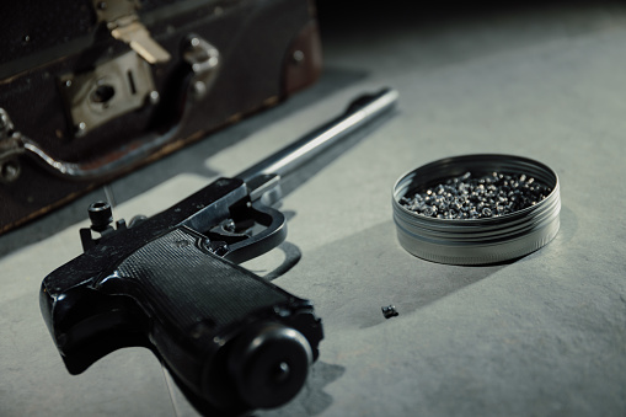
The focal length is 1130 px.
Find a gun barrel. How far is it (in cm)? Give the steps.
Position in the image: (324, 135)
Endpoints: (245, 181), (396, 92)
Size in the image = sqrt((396 - 245)^2 + (181 - 92)^2) = 175 px
Actual size ≈ 8.7 cm
Distance from the camera = focal length * actual size / size in the image = 1130 * 8.7 / 175 = 56.2 cm
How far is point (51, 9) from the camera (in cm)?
50.2
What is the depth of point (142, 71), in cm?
55.2
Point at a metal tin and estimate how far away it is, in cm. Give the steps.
Position in the image: (476, 230)
Endpoints: (394, 220), (560, 209)
Size in the image = sqrt((560 - 394)^2 + (220 - 209)^2) = 166 px
Actual size ≈ 6.6 cm
Distance from the camera = focal length * actual size / size in the image = 1130 * 6.6 / 166 = 44.9 cm
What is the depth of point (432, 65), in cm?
67.5
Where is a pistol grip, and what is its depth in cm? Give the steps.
Position in the image: (217, 321)
Endpoints: (128, 257), (303, 383)
Size in the image = sqrt((303 - 128)^2 + (383 - 257)^2) = 216 px
Actual size ≈ 7.3 cm
Distance from the camera = focal length * actual size / size in the image = 1130 * 7.3 / 216 = 38.2 cm
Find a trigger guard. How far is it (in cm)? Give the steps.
Position in the image: (262, 236)
Endpoints: (235, 262), (279, 212)
Size in the image = sqrt((279 - 235)^2 + (262 - 212)^2) = 67 px
Actual size ≈ 2.6 cm
Distance from the camera = focal length * actual size / size in the image = 1130 * 2.6 / 67 = 43.9 cm
